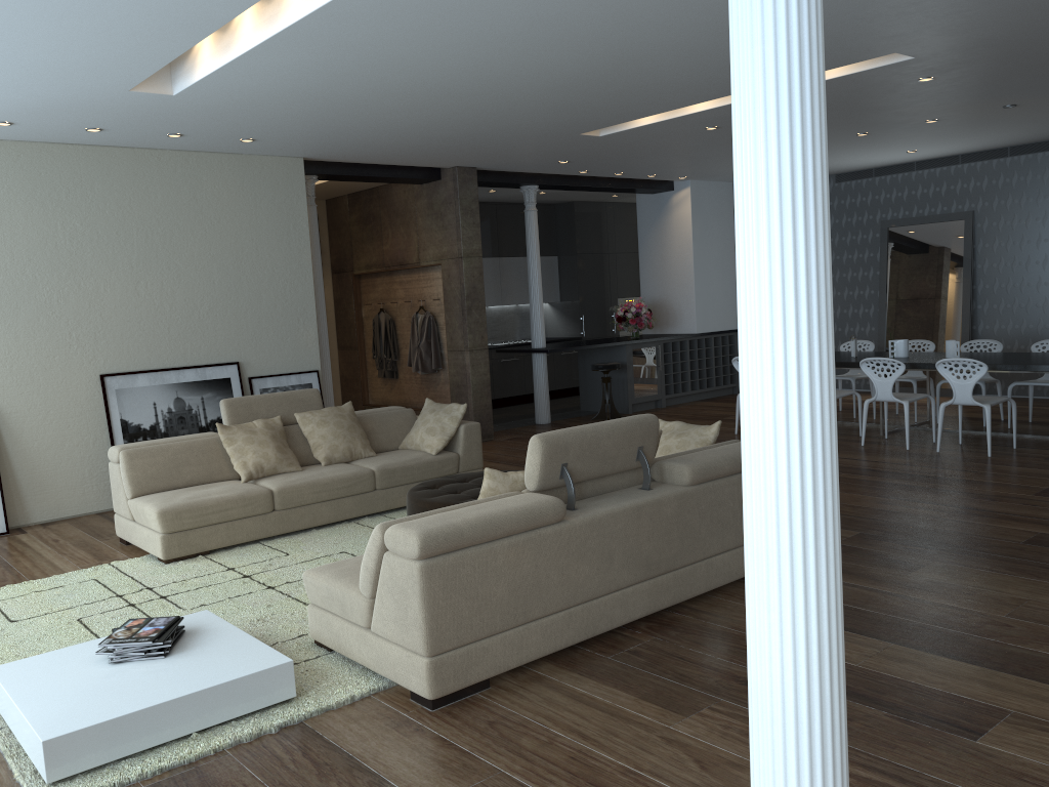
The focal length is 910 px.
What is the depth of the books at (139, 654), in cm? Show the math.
Edge pixels: (108, 659), (169, 651)
Physical size ≈ 25.8 cm
Size in the image = √((169 - 108)² + (659 - 651)²) = 62 px
Distance = focal length · physical size / size in the image = 910 · 25.8 / 62 = 378.7 cm
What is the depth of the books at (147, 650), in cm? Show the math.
Edge pixels: (108, 660), (185, 631)
Physical size ≈ 34.3 cm
Size in the image = √((185 - 108)² + (660 - 631)²) = 82 px
Distance = focal length · physical size / size in the image = 910 · 34.3 / 82 = 380.6 cm
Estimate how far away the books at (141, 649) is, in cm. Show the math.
Edge pixels: (109, 659), (179, 634)
Physical size ≈ 31.1 cm
Size in the image = √((179 - 109)² + (659 - 634)²) = 74 px
Distance = focal length · physical size / size in the image = 910 · 31.1 / 74 = 382.4 cm
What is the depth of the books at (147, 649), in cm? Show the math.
Edge pixels: (110, 660), (185, 631)
Physical size ≈ 33.8 cm
Size in the image = √((185 - 110)² + (660 - 631)²) = 80 px
Distance = focal length · physical size / size in the image = 910 · 33.8 / 80 = 384.5 cm
